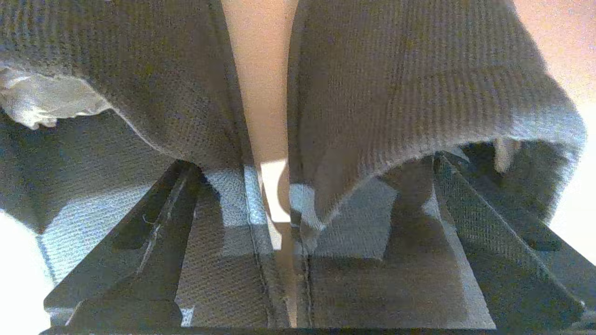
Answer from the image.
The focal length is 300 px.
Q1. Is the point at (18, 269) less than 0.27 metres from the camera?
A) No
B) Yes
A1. B)

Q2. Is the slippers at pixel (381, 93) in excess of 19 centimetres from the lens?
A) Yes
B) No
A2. B)

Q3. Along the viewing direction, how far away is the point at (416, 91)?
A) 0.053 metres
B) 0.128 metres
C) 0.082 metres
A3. C)

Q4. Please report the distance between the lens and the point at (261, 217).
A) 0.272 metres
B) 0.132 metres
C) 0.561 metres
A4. B)

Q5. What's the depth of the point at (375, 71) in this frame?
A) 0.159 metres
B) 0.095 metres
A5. B)

